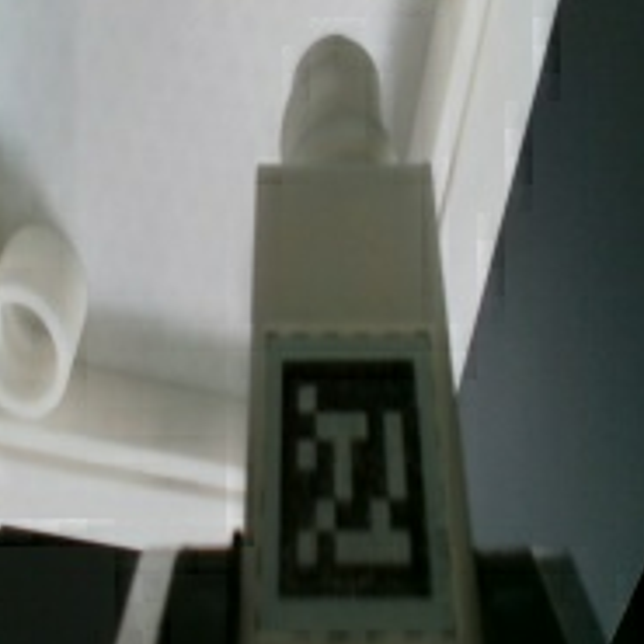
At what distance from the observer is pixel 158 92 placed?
0.194 m

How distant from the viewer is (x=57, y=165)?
0.651ft

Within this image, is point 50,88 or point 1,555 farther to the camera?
point 1,555

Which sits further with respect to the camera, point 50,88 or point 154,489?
point 154,489

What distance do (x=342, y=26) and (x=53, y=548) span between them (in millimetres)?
195

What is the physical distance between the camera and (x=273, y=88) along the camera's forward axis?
0.647 feet

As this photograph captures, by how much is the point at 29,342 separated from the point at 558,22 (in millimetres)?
208

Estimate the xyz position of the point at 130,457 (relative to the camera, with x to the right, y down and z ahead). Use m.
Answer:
(-0.074, 0.030, 0.214)

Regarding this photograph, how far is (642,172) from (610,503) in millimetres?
108

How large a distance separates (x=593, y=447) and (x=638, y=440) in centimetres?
2.3

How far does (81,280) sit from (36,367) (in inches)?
0.95

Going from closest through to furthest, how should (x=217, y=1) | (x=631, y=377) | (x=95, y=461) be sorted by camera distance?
(x=217, y=1)
(x=95, y=461)
(x=631, y=377)

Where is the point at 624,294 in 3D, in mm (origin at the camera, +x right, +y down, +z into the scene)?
(133, -7, 244)

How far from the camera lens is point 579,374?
0.843ft

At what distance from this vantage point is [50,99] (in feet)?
0.625

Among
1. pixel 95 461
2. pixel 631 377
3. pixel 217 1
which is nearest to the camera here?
pixel 217 1

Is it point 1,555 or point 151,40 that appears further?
point 1,555

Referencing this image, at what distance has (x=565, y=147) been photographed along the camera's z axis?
0.716ft

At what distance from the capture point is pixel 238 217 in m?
0.212

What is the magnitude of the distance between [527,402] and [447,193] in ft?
0.324

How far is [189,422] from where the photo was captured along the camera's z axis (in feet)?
0.738

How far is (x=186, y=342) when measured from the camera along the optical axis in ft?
0.748

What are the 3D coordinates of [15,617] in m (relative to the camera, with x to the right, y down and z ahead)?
(-0.154, 0.083, 0.278)
